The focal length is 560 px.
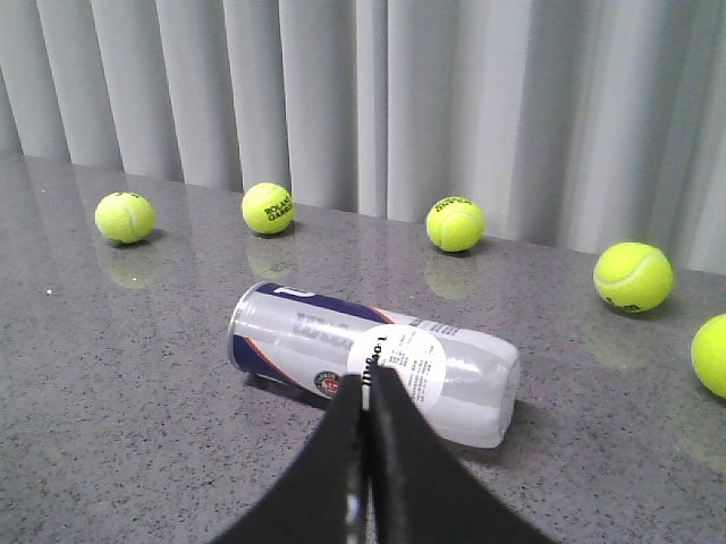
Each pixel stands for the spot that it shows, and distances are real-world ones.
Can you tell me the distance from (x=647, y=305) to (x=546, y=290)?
0.10 m

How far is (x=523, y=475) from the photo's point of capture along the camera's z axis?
14.31 inches

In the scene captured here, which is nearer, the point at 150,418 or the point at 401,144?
the point at 150,418

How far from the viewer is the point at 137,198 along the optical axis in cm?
70.8

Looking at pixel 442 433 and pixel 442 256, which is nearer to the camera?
pixel 442 433

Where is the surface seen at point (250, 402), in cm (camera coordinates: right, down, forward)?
(-8.5, 11.2, 43.4)

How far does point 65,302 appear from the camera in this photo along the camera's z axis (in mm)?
592

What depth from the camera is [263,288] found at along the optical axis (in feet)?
1.47

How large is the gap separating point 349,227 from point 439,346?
42.1 centimetres

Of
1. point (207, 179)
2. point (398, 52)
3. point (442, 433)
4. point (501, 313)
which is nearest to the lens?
point (442, 433)

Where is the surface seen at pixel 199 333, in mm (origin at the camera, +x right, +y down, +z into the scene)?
(-151, 71, 528)

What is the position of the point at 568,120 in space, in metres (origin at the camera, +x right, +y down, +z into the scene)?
(0.248, -0.164, 0.667)

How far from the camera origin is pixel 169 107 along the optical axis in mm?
954

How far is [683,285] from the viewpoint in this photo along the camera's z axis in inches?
23.69

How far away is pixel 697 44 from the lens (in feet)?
1.89

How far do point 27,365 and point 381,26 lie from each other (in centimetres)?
53.6

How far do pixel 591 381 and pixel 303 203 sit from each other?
1.733 ft

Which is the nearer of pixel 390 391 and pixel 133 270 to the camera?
pixel 390 391

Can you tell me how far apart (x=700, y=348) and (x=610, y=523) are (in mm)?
173

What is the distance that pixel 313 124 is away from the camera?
797 millimetres

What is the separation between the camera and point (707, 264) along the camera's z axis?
0.64 m

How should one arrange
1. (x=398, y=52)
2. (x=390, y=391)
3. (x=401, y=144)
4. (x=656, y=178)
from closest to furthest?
1. (x=390, y=391)
2. (x=656, y=178)
3. (x=398, y=52)
4. (x=401, y=144)

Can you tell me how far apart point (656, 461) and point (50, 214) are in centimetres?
83.6
